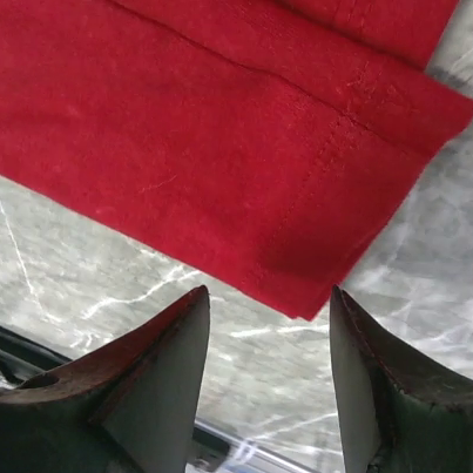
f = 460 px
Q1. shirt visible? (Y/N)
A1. Y

